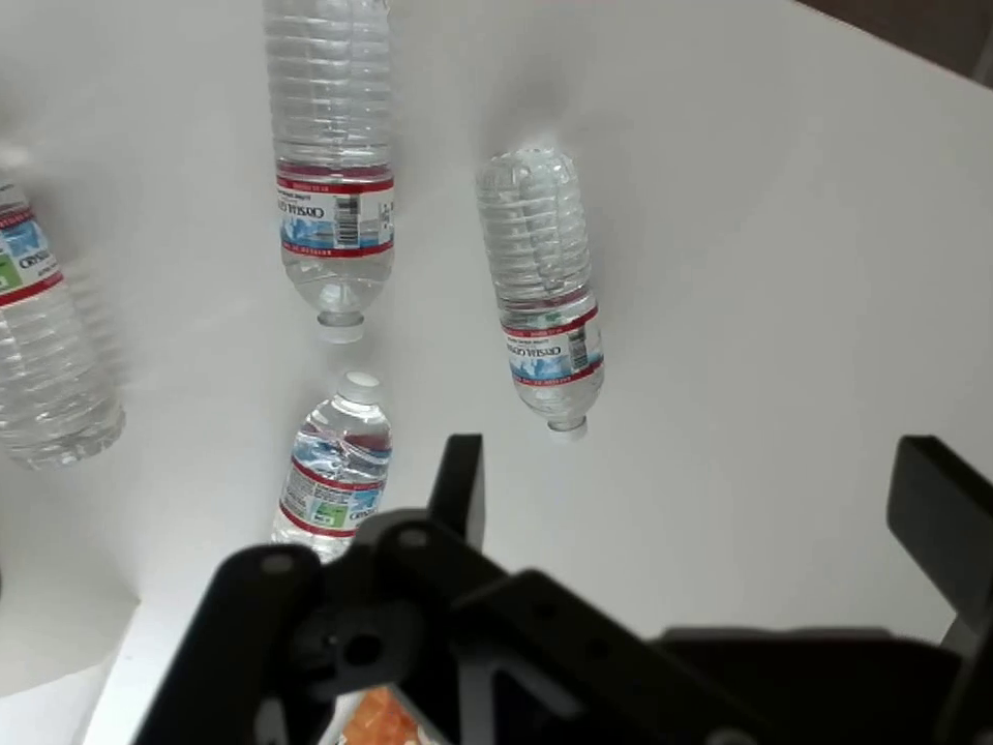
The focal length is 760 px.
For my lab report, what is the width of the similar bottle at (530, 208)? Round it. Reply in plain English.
2 inches or so.

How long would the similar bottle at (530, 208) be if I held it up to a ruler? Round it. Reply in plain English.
I'd guess 8 inches.

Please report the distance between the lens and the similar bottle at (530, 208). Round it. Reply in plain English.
Maybe 18 inches.

